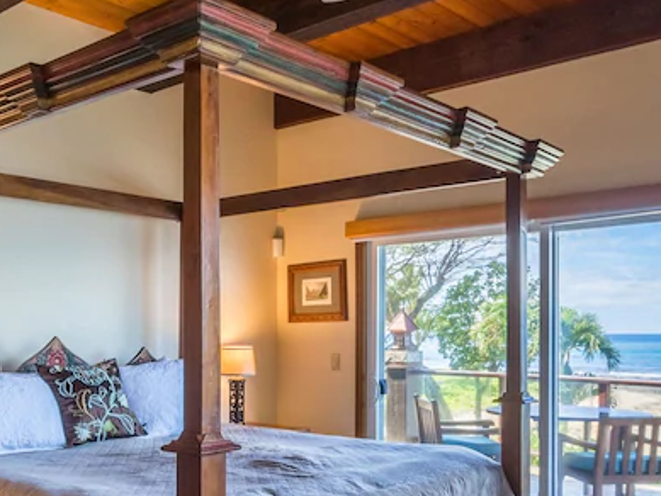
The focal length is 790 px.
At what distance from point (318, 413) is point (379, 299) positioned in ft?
2.91

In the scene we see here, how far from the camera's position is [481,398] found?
479 centimetres

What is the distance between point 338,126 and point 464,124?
2.39 metres

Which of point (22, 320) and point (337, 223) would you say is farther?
point (337, 223)

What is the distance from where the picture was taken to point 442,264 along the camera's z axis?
5.01m

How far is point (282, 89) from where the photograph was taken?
232 centimetres

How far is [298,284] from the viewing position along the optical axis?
17.9 ft

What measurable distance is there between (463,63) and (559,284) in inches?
55.1

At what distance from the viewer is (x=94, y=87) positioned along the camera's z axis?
2272 millimetres

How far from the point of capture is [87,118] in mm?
4476

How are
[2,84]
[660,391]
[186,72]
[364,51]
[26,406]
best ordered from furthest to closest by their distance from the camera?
[364,51] > [660,391] > [26,406] > [2,84] > [186,72]

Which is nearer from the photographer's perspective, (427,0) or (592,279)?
(427,0)

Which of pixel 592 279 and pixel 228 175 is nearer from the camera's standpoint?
pixel 592 279

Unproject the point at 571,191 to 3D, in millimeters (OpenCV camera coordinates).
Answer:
(1258, -279, 4330)

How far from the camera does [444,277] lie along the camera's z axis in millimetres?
4998

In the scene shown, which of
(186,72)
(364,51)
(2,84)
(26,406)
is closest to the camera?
(186,72)

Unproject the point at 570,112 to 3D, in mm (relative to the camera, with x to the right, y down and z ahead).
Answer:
(1251, -692, 4383)

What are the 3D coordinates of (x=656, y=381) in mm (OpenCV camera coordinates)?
(1690, 716, 4218)

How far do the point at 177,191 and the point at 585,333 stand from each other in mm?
2535

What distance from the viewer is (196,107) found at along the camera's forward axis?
6.73 ft

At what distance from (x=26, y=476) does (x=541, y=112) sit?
325 cm

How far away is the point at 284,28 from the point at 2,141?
1550 mm

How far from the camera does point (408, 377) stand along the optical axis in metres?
5.06
